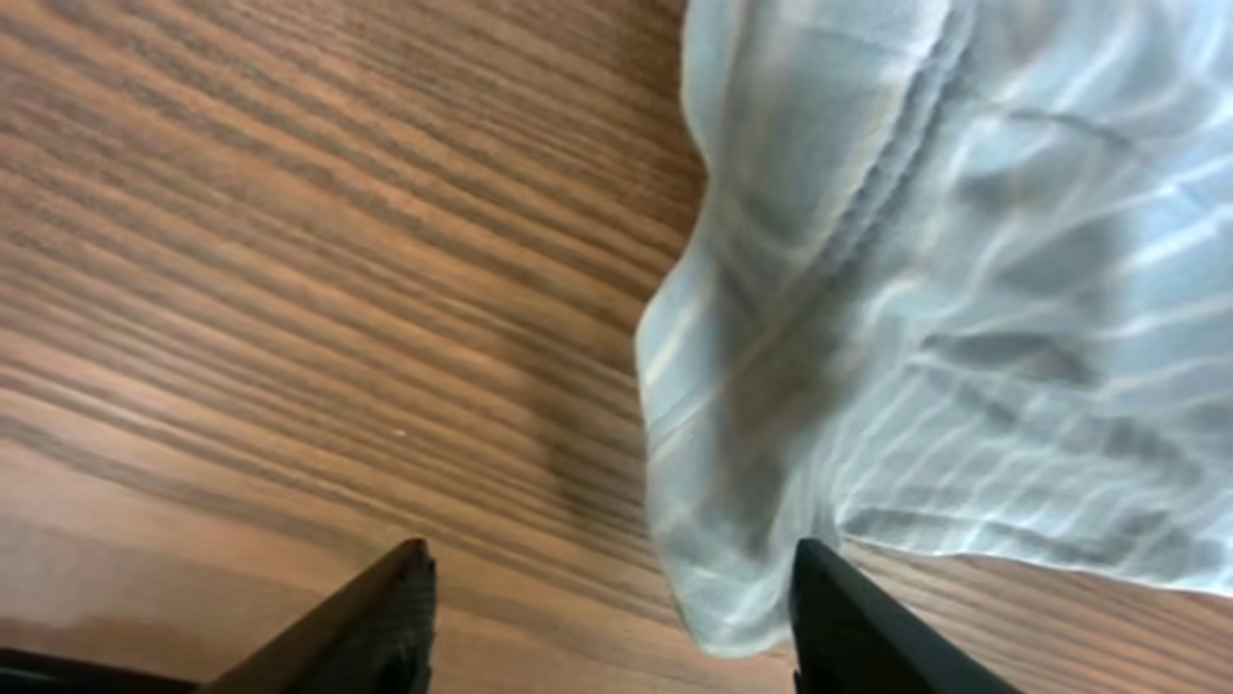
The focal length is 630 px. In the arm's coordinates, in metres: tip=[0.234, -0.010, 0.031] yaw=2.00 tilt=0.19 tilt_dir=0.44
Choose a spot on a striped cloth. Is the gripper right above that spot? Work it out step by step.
Striped cloth: pixel (935, 330)
Going straight down, the gripper lands at: (614, 380)
Error right in the image ≈ 0.057 m
Error up in the image ≈ 0.021 m
Image right, in the arm's axes = (cos(yaw), sin(yaw)) = (cos(2.00), sin(2.00)) = (-0.416, 0.909)
Image up, in the arm's axes = (-sin(yaw), cos(yaw)) = (-0.909, -0.416)
Move = error right · image right + error up · image up = 0.057 · (-0.416, 0.909) + 0.021 · (-0.909, -0.416) = (-0.043, 0.043) m
Goal = tip + move = (0.234, -0.010) + (-0.043, 0.043) = (0.191, 0.033) m
Distance to move = √((-0.043)² + 0.043²) = 0.061 m
Lined up (within 0.02 m)? 0.061 ≥ 0.02, so no
